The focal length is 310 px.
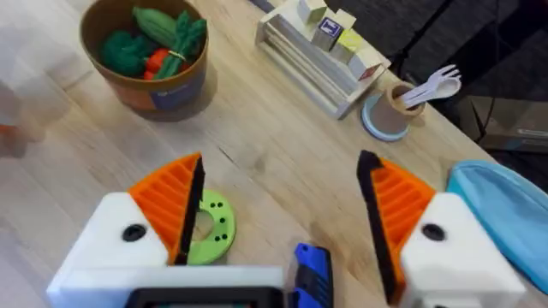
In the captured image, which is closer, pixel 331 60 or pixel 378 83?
pixel 331 60

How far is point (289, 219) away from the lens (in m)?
0.41

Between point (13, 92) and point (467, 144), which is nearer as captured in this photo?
point (13, 92)

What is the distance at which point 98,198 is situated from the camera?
1.225 feet

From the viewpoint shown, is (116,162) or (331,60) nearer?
(116,162)

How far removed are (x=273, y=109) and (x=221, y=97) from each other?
0.08 metres

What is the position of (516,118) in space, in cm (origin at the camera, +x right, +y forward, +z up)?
(115.4, 151.0, 14.9)

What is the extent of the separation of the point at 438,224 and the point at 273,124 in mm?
353

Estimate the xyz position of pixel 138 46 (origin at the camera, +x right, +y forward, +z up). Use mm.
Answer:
(-171, 384, 126)

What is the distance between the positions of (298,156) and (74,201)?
0.28 metres

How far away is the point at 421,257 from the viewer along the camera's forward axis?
106mm

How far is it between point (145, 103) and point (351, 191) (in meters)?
0.30

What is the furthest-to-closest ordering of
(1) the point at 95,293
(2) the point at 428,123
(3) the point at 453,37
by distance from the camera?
(3) the point at 453,37 > (2) the point at 428,123 > (1) the point at 95,293

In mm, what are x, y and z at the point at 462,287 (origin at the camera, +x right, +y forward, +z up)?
(57, 96, -42)

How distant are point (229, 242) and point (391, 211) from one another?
10.62 inches

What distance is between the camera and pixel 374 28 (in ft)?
5.93

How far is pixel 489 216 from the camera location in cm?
43.8

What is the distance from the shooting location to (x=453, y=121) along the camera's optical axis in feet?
5.12

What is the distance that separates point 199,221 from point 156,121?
148 millimetres

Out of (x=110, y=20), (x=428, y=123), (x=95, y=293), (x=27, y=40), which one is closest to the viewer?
(x=95, y=293)

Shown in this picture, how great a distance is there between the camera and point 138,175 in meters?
0.39

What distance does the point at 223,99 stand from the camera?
45.8cm

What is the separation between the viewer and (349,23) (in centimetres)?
45.5
